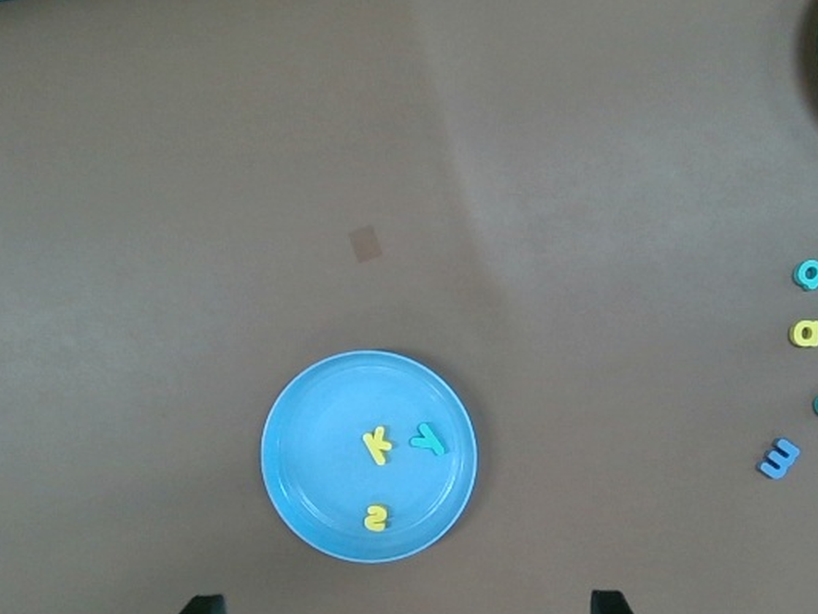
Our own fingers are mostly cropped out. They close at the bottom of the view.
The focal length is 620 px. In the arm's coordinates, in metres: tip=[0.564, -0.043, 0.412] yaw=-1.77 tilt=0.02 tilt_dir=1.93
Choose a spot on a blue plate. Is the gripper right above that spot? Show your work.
Blue plate: at (324, 476)
Spot straight below the gripper: (446, 397)
Offset right in the image: about -0.118 m
Offset up in the image: about -0.076 m
Image right, in the arm's axes = (cos(yaw), sin(yaw)) = (cos(-1.77), sin(-1.77)) = (-0.198, -0.980)
Image up, in the arm's axes = (-sin(yaw), cos(yaw)) = (0.980, -0.198)
Move = offset right * image right + offset up * image up = -0.118 * (-0.198, -0.980) + (-0.076) * (0.980, -0.198) = (-0.051, 0.131) m
Target = tip + move = (0.564, -0.043) + (-0.051, 0.131) = (0.513, 0.088) m
Length of the move = sqrt((-0.051)^2 + 0.131^2) = 0.141 m
Lined up (within 0.02 m)? 0.141 >= 0.02, so no
